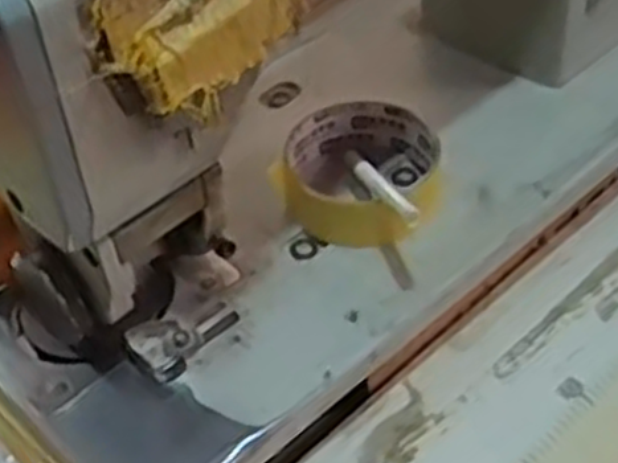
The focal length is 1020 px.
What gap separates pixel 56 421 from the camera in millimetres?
450

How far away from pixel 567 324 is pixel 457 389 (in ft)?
0.25

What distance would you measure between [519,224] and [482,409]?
0.10 m

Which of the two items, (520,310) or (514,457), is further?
(520,310)

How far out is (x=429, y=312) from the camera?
1.650 feet

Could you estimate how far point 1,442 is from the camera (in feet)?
1.50

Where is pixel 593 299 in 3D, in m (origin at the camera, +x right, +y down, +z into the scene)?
(0.154, 0.037, 0.553)

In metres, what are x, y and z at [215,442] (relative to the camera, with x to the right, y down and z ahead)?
(-0.041, 0.092, 0.440)

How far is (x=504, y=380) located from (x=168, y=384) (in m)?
0.17

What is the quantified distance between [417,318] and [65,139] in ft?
0.67

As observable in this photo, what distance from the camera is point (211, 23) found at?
0.37 meters

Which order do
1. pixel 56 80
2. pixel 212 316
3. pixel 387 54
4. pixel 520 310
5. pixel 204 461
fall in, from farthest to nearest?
pixel 387 54, pixel 520 310, pixel 212 316, pixel 204 461, pixel 56 80

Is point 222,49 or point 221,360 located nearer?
point 222,49

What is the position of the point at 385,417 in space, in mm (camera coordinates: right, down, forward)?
(38, 92, 502)

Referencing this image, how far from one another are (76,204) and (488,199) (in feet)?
0.78

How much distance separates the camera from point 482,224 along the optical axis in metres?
0.53

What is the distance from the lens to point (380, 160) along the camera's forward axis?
57.4 centimetres

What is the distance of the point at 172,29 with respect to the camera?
1.204 feet

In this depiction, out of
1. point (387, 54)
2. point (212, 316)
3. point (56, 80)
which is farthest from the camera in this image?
point (387, 54)

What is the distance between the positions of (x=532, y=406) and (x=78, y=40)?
0.956 feet

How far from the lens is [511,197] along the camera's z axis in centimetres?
53.4

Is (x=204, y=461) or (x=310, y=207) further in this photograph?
(x=310, y=207)

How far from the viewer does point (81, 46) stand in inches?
13.62
